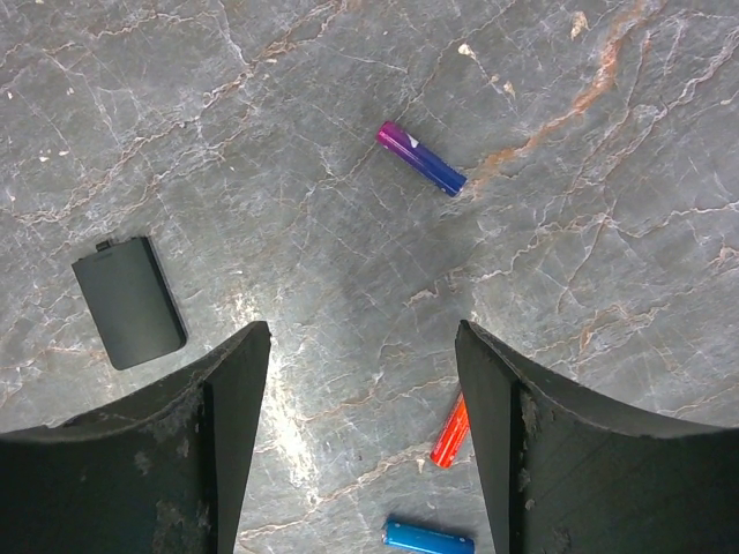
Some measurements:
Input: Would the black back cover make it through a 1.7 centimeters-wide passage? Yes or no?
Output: no
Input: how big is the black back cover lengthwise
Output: close to 5.6 centimeters
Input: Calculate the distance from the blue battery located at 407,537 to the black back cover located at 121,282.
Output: I get 17.9 centimeters.
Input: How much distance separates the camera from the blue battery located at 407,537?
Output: Its depth is about 20.8 centimeters.
